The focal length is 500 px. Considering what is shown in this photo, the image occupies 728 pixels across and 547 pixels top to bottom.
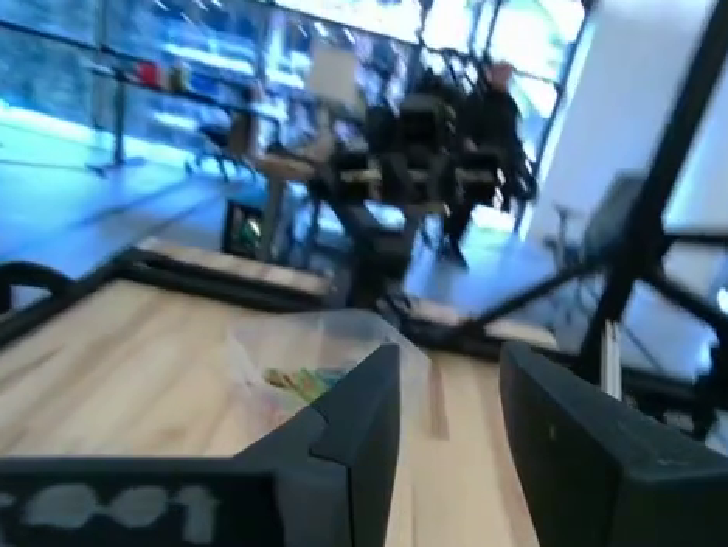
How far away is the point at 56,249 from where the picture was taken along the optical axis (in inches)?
106.01

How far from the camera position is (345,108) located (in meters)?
2.495

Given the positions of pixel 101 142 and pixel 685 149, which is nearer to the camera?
pixel 685 149

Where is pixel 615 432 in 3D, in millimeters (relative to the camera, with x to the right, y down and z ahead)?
(33, 21, 64)

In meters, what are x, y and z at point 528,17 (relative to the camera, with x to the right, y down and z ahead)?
(1.219, -1.891, 3.620)

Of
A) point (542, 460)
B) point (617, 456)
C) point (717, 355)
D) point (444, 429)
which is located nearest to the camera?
point (617, 456)

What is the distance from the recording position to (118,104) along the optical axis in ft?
13.985

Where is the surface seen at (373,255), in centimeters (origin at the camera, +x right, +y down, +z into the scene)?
(1.4, -2.4, 69.5)

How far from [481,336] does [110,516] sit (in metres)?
0.806

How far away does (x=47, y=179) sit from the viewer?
366.2 centimetres

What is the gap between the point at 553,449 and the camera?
0.076 meters

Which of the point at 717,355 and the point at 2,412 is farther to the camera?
the point at 717,355

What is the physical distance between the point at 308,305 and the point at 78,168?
12.754 feet

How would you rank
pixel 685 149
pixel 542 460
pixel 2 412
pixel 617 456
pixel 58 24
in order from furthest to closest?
1. pixel 58 24
2. pixel 685 149
3. pixel 2 412
4. pixel 542 460
5. pixel 617 456

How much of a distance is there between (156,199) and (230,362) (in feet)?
11.481

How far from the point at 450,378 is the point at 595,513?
65.6 cm

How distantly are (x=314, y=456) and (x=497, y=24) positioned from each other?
420.2cm

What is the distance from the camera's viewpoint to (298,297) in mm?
823

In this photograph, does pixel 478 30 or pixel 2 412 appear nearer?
pixel 2 412

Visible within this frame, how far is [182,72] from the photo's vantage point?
3.998 m

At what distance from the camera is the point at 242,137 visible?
3.624m

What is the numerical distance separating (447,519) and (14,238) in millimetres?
2948

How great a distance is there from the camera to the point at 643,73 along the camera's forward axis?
3436 mm
